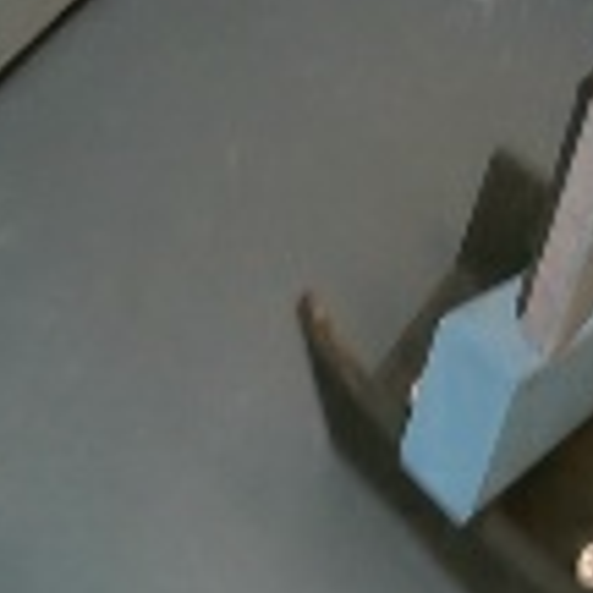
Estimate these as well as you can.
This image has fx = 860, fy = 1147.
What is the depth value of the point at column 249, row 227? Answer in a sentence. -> The depth is 39.1 cm.
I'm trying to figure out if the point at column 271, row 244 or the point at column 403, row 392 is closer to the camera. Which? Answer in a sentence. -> The point at column 403, row 392 is nearer the lens.
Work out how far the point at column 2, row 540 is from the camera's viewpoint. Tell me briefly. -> Maybe 34.7 cm.
